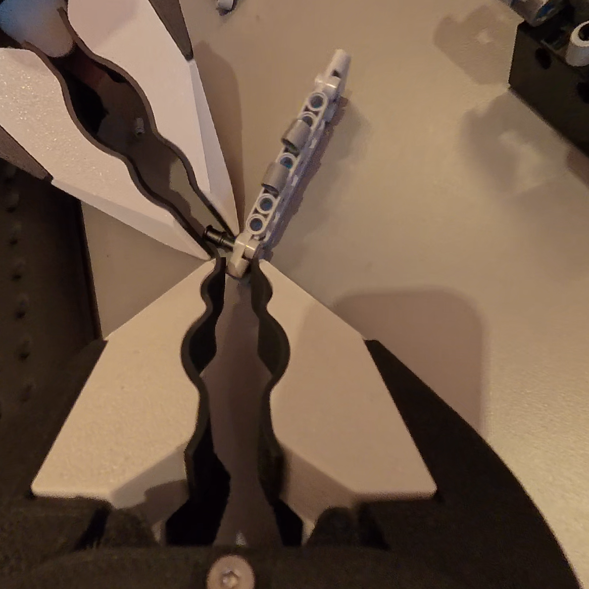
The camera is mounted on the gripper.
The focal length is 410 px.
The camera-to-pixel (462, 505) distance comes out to 6.6 centimetres.
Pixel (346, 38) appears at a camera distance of 18.0 centimetres.
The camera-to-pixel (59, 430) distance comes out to 6.6 centimetres.
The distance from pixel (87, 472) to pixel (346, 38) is 19.0 centimetres.
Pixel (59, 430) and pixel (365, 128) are 15.0 centimetres apart.
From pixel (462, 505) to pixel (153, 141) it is 20.6 centimetres.
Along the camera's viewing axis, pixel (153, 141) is 20.6 centimetres out.
